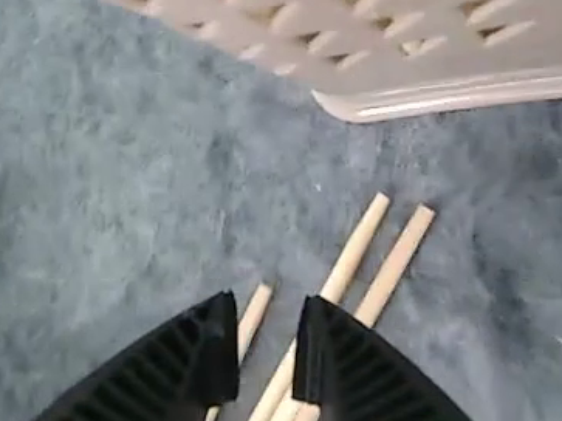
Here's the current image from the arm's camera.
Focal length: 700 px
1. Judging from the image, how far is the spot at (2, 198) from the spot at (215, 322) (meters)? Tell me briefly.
The 3D distance between the spot at (2, 198) and the spot at (215, 322) comes to 0.179 meters.
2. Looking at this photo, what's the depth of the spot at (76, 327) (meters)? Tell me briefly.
The distance from the camera to the spot at (76, 327) is 0.244 meters.
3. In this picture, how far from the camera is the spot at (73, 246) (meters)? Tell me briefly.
The spot at (73, 246) appears at a camera distance of 0.249 meters.
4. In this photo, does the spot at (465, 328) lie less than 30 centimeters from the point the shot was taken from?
Yes.
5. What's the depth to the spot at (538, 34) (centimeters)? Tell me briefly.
From the viewpoint of this photo, the spot at (538, 34) is 13.9 centimeters away.
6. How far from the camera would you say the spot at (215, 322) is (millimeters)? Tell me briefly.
The spot at (215, 322) lies at roughly 123 millimeters from the camera.
